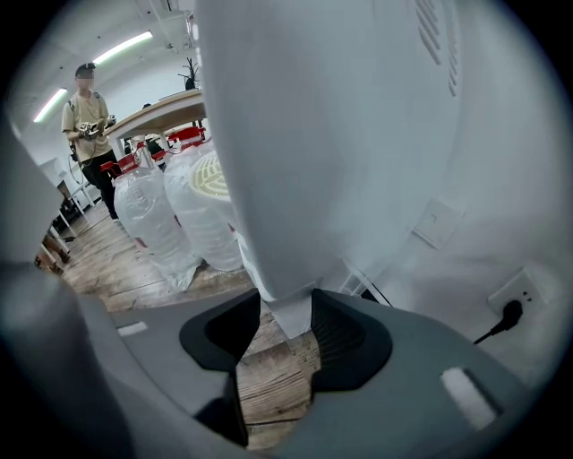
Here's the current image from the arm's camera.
Operator: depth of the surface at column 191, row 270
Measure in mm.
Robot: 513 mm
Operator: Distance of the surface at column 260, row 343 from the lens in mm?
Robot: 333 mm
Operator: How far back from the lens is the surface at column 224, row 273 in mm?
Robot: 521 mm
Operator: How far from the camera would you say the surface at column 166, row 277 is in mm?
Robot: 486 mm
